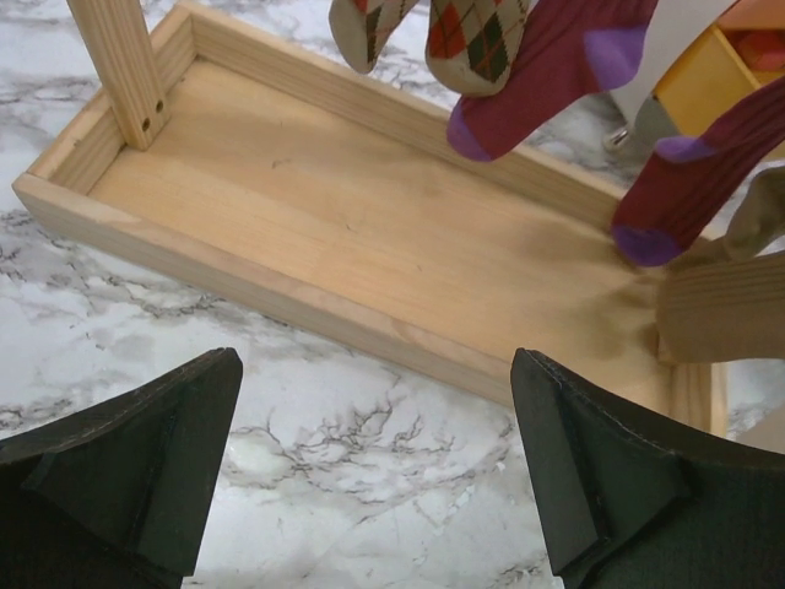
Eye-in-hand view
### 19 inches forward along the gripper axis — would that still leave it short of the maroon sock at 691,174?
No.

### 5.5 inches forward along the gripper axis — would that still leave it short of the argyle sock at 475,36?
Yes.

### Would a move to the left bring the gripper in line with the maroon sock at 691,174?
No.

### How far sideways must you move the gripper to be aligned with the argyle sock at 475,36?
6.6 centimetres right.

